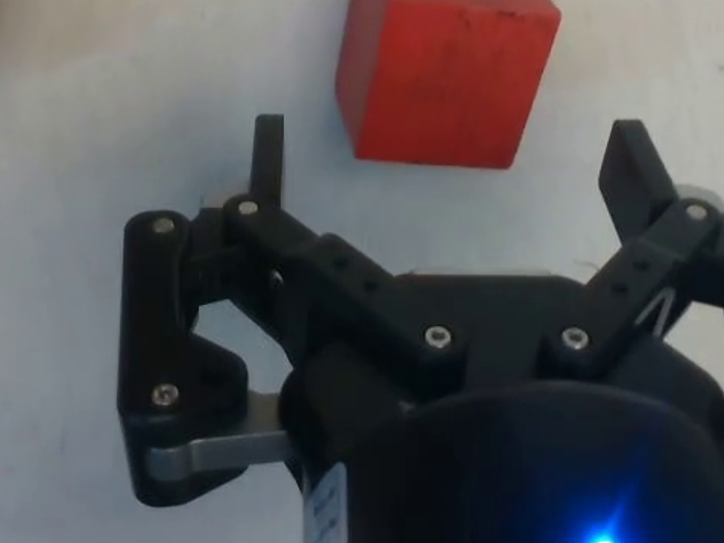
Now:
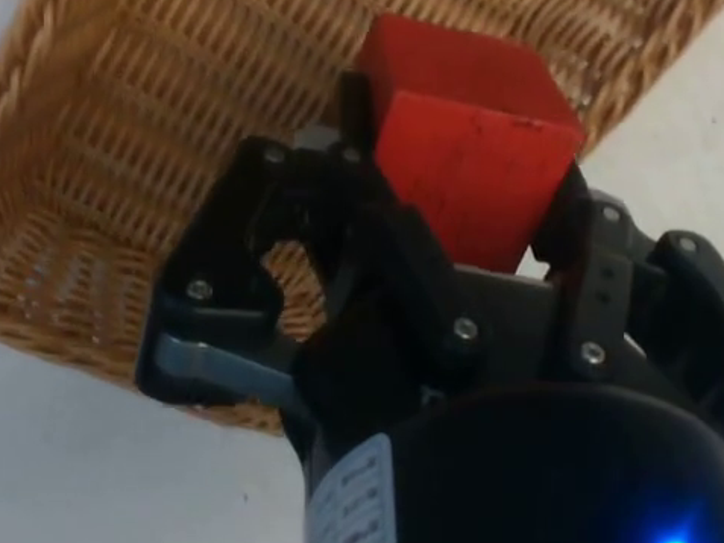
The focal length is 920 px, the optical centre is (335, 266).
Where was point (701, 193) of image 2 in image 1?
out of view
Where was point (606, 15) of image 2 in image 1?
out of view
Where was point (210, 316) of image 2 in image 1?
moved
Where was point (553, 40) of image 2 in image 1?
out of view
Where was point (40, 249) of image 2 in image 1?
out of view
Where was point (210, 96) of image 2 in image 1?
out of view
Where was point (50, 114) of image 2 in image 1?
out of view
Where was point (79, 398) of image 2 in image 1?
out of view
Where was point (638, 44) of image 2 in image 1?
out of view
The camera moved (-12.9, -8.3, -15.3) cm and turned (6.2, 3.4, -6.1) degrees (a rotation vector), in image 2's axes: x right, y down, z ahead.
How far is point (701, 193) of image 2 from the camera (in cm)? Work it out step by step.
Same point in image 1: out of view, so can't triangulate
Estimated depth: about 41.1 cm
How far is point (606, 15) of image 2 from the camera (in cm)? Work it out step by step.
Same point in image 1: out of view, so can't triangulate
Estimated depth: about 32.3 cm
